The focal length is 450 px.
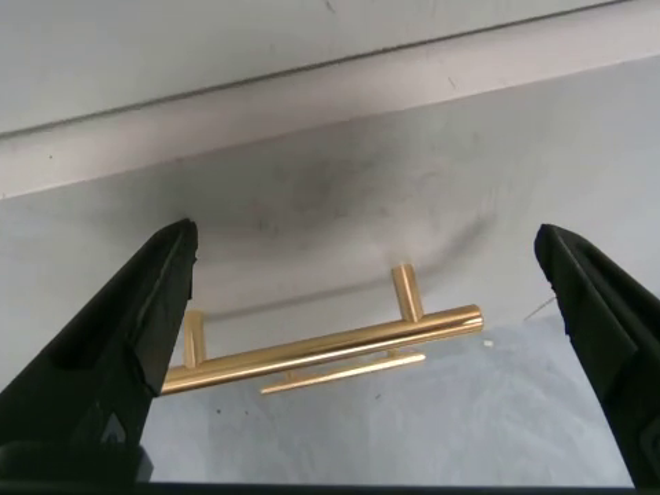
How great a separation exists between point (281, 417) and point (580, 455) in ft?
1.314

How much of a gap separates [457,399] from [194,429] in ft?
1.244

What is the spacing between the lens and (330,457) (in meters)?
0.609

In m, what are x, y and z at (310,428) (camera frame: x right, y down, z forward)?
(-0.028, 0.254, 0.629)

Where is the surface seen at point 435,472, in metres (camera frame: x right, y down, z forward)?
(0.138, 0.295, 0.584)

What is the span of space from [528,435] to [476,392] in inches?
3.25

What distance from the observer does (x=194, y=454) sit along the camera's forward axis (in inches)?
25.27

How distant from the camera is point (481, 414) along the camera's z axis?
0.600m

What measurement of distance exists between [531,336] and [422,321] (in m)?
0.489

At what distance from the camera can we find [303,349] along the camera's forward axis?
0.693 ft

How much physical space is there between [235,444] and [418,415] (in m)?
0.262

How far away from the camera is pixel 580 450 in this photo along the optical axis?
570 mm

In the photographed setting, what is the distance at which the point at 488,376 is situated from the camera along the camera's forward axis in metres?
0.615

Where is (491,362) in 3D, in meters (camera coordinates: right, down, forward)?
(0.225, 0.160, 0.621)

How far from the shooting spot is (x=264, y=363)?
8.31 inches

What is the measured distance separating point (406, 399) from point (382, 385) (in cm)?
3.7

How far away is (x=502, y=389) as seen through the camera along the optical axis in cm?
60.7

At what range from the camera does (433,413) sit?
1.997 feet
